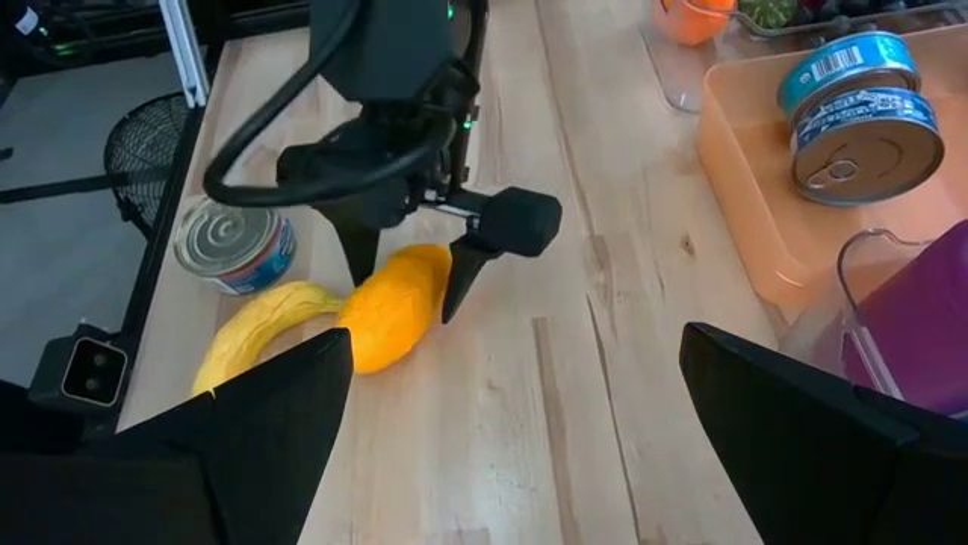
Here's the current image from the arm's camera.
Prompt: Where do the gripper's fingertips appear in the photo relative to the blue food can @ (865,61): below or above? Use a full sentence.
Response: In the photo, the gripper's fingertips are below the blue food can @ (865,61).

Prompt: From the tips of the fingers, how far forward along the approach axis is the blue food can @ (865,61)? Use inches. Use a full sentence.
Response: The gripper's remaining advance to be level with the blue food can @ (865,61) is 10.7 inches.

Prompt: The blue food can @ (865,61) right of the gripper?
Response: Yes

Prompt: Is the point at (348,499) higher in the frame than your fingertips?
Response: No.

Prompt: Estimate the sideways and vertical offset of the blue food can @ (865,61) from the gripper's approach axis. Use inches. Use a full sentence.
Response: It's 10.1 inches to the right and 2.8 inches up in the gripper's frame.

